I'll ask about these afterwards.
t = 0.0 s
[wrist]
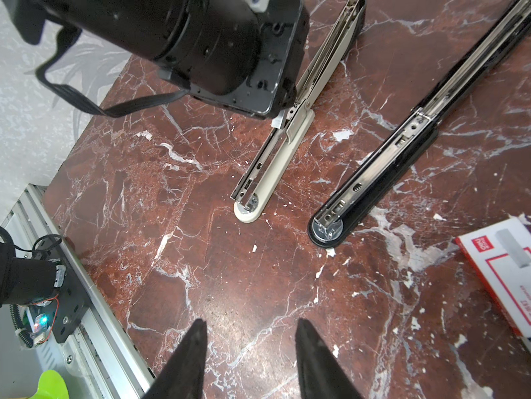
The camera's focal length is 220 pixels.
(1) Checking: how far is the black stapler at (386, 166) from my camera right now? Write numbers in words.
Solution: Twenty-one centimetres
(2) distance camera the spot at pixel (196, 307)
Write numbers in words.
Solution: Twenty-six centimetres
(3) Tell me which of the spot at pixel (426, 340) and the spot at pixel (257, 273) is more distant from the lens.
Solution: The spot at pixel (257, 273)
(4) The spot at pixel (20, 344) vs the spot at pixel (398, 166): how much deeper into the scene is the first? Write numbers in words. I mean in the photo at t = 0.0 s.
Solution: Twelve centimetres
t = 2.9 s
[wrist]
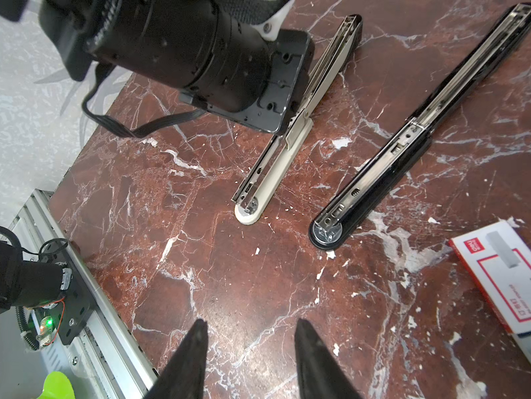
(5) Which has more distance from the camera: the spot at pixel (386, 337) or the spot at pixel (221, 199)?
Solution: The spot at pixel (221, 199)
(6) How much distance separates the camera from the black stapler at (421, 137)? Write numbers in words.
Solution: Twenty-three centimetres
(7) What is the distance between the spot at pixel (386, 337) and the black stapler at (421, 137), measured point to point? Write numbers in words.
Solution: Seventeen centimetres
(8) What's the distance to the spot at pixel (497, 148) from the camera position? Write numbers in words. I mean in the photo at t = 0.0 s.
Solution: Twenty-one centimetres
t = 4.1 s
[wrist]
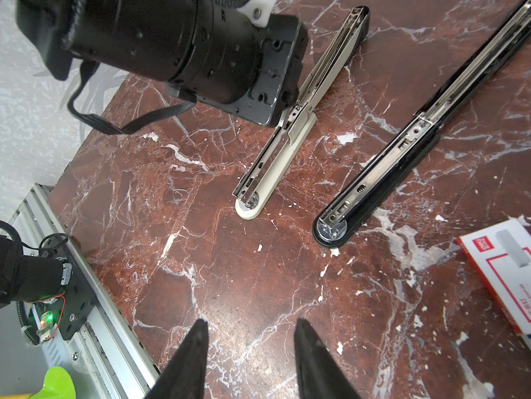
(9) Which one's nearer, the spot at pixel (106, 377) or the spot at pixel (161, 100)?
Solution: The spot at pixel (106, 377)
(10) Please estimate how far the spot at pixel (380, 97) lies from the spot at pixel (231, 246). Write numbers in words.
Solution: Twenty-four centimetres
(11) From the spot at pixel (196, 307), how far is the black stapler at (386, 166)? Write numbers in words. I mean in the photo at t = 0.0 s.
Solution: Twenty-five centimetres
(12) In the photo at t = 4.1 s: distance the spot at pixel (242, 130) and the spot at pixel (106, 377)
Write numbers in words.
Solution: Thirty-six centimetres
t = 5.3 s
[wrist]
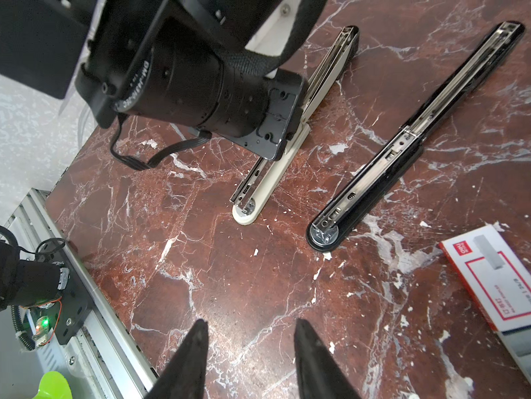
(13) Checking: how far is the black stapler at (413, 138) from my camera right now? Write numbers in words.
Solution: Twenty-four centimetres
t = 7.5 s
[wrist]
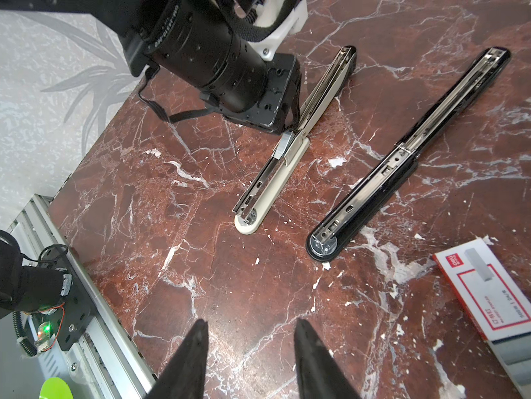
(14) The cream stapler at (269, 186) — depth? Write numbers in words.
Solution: Thirty centimetres
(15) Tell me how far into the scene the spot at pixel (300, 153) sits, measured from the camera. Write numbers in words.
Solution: Thirty-one centimetres
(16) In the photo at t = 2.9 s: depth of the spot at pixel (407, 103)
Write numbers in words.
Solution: Twenty-seven centimetres
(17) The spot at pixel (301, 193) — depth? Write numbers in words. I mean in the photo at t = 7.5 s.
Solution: Thirty centimetres
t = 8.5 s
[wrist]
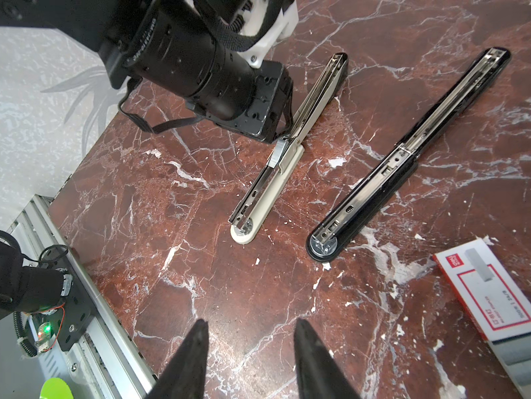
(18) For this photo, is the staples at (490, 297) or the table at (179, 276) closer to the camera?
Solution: The staples
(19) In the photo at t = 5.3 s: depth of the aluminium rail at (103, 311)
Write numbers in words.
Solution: Thirty-two centimetres
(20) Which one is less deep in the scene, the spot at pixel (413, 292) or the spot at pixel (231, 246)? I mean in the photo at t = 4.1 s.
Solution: The spot at pixel (413, 292)
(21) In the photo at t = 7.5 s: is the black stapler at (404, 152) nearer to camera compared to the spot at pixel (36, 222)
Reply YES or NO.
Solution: YES
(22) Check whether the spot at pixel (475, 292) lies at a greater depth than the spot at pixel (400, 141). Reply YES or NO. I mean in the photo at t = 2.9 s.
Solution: NO
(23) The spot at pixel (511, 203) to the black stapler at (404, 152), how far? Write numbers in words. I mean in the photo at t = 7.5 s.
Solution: Ten centimetres
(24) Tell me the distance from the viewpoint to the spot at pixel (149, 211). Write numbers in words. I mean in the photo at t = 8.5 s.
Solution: Thirty-eight centimetres
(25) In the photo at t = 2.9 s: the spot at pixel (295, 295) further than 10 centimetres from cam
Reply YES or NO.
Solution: YES
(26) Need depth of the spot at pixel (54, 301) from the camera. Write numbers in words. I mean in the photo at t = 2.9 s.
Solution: Thirty-four centimetres
